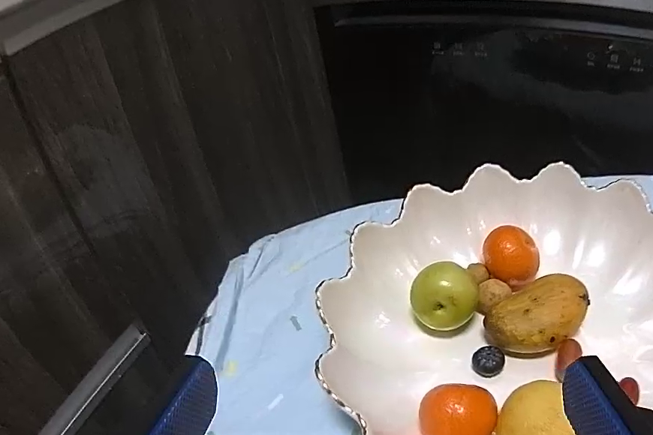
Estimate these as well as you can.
Input: Compared with the lemon, does the blueberry have more room between it and the photo's bottom edge?
Output: yes
Input: Which way should a wrist camera swing, left or right, to re-center its view from the lemon to the green apple?
Output: left
Input: If the green apple were mistakenly moved to exactly where the mango is, would it shift to the right or left?
Output: right
